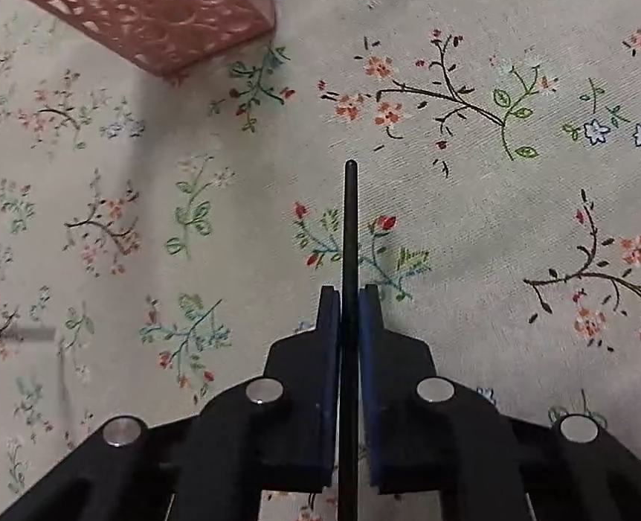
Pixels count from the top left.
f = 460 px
Looking at the spot at (x=282, y=417) and the spot at (x=202, y=267), what sits nearer the lens is the spot at (x=282, y=417).
Looking through the camera, the spot at (x=33, y=221) is about 0.228 meters away.
Ranking the spot at (x=236, y=150) and the spot at (x=126, y=445) by depth, the farther comes out as the spot at (x=236, y=150).
The straight-line distance between the spot at (x=236, y=150) and the spot at (x=202, y=267) is 0.049 meters.
Along the camera's viewing axis, the spot at (x=165, y=88) is 0.201 meters out.
The distance between the lens and the spot at (x=131, y=125) is 0.206 meters.
As the crow flies, the spot at (x=165, y=88) to the spot at (x=33, y=221) is 0.114 meters.
